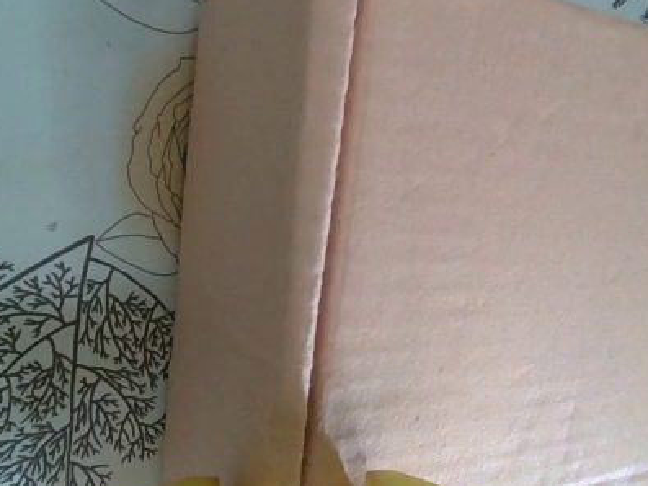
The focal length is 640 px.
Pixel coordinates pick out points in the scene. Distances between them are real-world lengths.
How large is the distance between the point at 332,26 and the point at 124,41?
4.0 centimetres

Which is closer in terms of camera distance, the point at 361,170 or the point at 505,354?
the point at 361,170

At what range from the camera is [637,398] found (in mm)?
131

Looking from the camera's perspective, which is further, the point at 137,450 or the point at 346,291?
the point at 137,450

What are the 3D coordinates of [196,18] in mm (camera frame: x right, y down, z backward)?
(-22, -38, -108)

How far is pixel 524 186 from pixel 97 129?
6.9 cm

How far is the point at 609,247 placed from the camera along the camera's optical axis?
0.118m

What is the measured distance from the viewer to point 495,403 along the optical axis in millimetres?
107

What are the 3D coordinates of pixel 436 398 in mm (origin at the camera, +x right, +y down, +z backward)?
(17, 24, -99)

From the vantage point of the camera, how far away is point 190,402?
10.7cm

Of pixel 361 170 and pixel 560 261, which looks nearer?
pixel 361 170

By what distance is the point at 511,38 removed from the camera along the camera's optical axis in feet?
0.320

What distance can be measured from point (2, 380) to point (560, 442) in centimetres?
9.9

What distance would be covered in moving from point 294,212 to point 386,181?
0.014 metres

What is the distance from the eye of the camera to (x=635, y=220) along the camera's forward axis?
121 mm

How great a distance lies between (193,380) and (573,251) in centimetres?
6.9

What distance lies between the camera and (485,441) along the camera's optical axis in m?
0.107

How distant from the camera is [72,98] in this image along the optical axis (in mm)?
99

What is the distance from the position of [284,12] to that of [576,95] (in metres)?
0.052

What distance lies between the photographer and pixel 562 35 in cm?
10.4

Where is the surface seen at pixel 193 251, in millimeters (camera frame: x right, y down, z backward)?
(-22, 2, -107)
